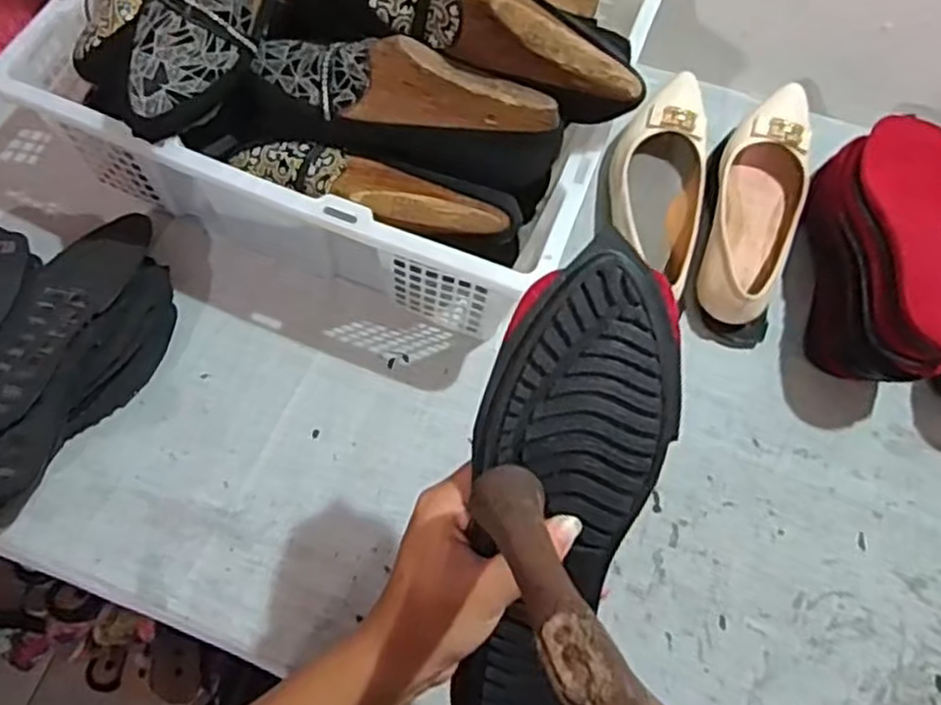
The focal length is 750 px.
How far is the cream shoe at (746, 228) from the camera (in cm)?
69.4
